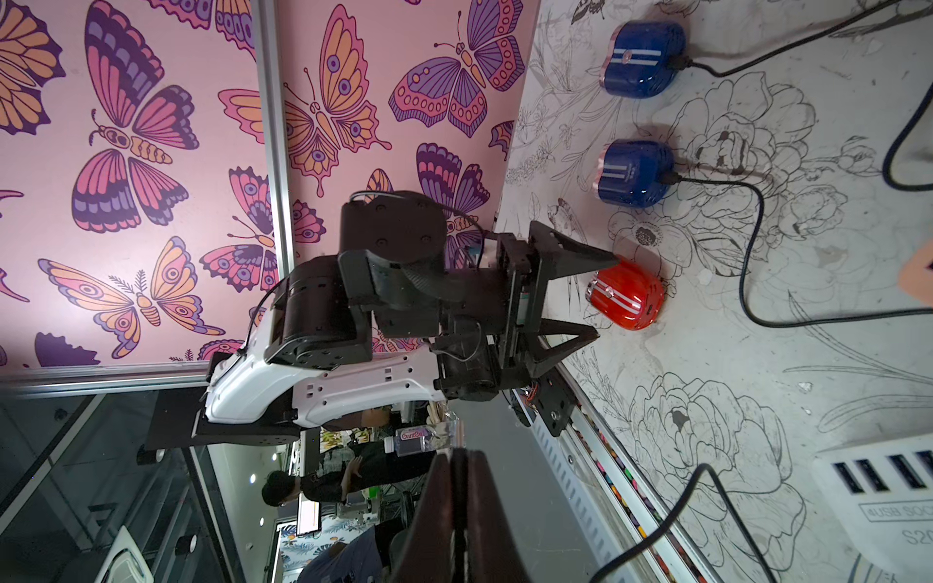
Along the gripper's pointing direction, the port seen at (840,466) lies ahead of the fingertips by 6.5 centimeters.
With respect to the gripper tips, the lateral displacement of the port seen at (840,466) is 21.9 centimeters to the right.
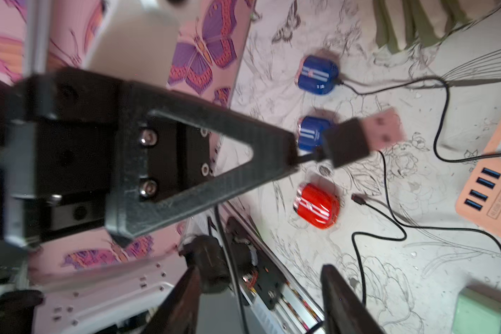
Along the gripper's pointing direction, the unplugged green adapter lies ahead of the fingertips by 6.4 centimeters.
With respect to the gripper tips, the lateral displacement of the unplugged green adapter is 20.6 centimeters to the right.
